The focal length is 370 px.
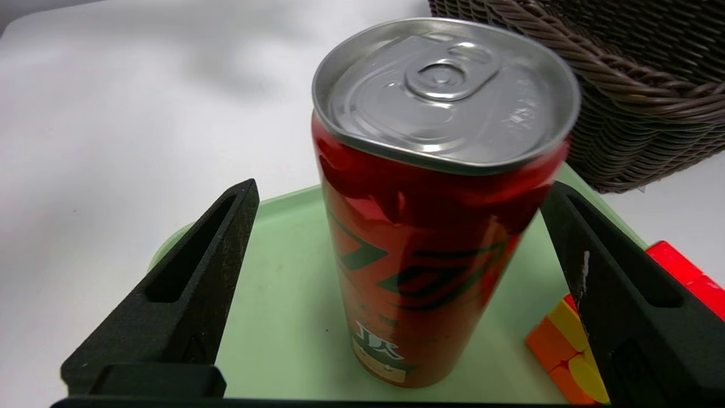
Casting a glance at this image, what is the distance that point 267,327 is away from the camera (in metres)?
0.196

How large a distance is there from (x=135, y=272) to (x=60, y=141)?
0.166 metres

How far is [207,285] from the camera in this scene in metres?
0.081

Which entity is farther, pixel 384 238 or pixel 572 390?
pixel 572 390

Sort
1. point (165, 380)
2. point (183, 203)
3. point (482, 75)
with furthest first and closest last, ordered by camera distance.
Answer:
point (183, 203) > point (482, 75) > point (165, 380)

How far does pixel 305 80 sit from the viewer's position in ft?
1.110

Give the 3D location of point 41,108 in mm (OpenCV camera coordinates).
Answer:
(-295, -89, 332)

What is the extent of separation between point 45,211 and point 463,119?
0.307 meters

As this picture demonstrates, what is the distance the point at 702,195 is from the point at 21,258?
0.445 m

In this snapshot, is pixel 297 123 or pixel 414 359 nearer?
pixel 414 359

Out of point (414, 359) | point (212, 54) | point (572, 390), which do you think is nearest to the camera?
point (414, 359)

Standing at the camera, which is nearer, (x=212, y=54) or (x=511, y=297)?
(x=511, y=297)

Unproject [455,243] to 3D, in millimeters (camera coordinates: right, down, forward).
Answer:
(19, 8, 77)

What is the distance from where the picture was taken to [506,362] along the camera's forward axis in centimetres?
17.9

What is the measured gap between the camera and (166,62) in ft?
1.214

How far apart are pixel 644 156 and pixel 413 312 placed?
18.6cm

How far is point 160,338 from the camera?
0.064 metres

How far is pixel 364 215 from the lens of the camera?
0.077m

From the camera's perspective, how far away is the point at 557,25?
0.614 ft

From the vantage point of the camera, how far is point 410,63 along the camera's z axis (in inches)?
3.19

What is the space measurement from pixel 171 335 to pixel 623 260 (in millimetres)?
96

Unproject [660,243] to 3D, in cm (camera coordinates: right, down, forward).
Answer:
(12.3, 1.6, 15.2)

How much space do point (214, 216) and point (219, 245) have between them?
12 mm
